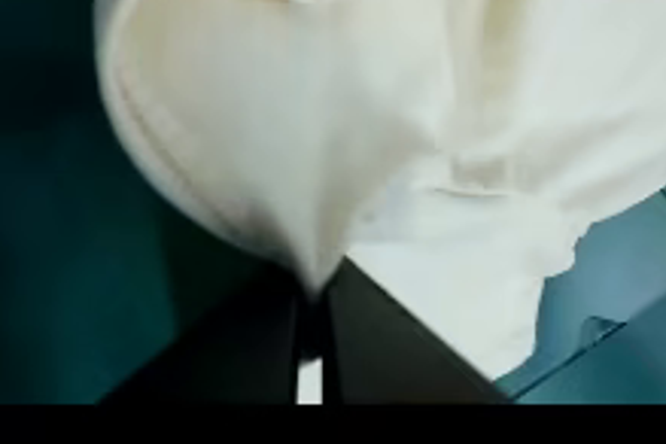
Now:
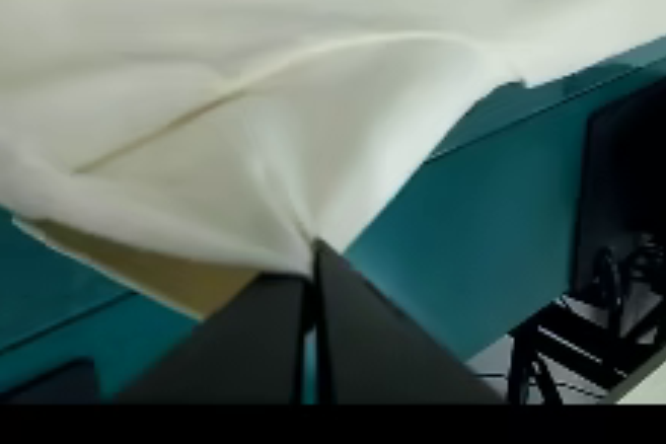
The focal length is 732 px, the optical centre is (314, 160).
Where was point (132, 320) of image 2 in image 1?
out of view
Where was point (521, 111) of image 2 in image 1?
out of view
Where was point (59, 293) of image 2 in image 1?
out of view
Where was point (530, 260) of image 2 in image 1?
out of view
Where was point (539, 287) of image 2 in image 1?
out of view
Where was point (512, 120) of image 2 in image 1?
out of view
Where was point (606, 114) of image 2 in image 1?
out of view
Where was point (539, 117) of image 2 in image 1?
out of view
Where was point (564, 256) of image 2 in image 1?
out of view
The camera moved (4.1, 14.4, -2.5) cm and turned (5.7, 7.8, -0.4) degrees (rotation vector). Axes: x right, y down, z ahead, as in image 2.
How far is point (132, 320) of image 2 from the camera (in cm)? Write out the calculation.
Same point in image 1: out of view, so can't triangulate
Depth ≈ 34.6 cm
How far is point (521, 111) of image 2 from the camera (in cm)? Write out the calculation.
Same point in image 1: out of view, so can't triangulate
Depth ≈ 50.7 cm
